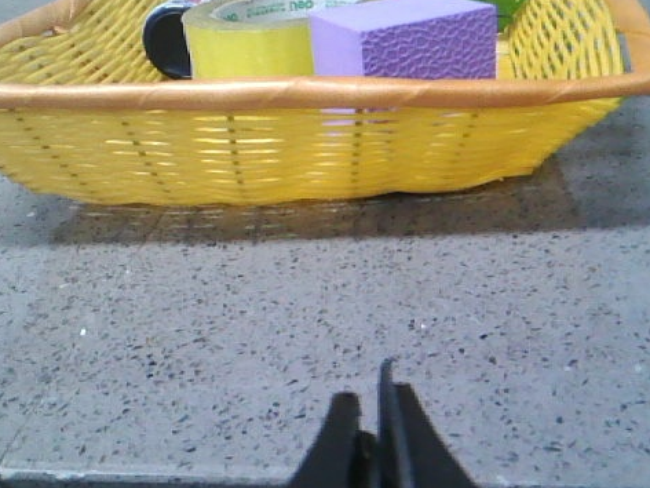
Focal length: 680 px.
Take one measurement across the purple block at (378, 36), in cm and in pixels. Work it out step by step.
Physical size ≈ 8.0 cm
Endpoints: (311, 36), (496, 36)
Size in pixels = 496 - 311 = 185 px
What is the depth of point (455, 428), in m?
0.188
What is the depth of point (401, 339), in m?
0.219
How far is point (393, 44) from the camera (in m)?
0.259
